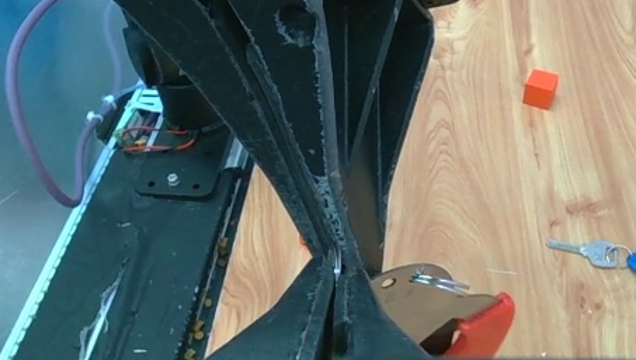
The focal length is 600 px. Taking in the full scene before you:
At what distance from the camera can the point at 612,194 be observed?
48.7 centimetres

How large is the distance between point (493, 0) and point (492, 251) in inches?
13.78

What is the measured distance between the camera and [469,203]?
1.628 feet

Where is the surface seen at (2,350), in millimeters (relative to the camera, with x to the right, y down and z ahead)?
(-227, 123, 445)

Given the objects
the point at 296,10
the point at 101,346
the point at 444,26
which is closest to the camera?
the point at 296,10

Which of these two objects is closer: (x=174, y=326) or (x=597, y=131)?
(x=174, y=326)

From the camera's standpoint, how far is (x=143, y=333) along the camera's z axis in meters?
0.445

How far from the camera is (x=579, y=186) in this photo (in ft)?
1.630

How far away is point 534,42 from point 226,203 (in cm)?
36.5

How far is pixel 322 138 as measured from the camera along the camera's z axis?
13.5cm

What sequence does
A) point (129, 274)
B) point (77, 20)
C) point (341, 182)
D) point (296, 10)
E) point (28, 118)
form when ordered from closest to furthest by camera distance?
point (296, 10)
point (341, 182)
point (129, 274)
point (28, 118)
point (77, 20)

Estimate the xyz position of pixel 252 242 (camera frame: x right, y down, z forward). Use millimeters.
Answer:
(-52, 51, 492)

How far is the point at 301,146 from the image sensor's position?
13.9 cm

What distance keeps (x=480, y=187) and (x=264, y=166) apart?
0.390 m

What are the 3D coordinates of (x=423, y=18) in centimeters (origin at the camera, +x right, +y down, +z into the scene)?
(2.9, -4.4, 16.7)

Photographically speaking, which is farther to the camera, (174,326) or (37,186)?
(37,186)

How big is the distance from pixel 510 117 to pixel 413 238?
168 millimetres

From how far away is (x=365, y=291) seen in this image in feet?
0.393

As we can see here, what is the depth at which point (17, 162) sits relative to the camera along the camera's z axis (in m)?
0.576

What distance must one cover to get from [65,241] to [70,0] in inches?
14.72

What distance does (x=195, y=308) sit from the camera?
0.459 m

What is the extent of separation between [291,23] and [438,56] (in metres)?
0.529

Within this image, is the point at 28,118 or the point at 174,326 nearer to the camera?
the point at 174,326
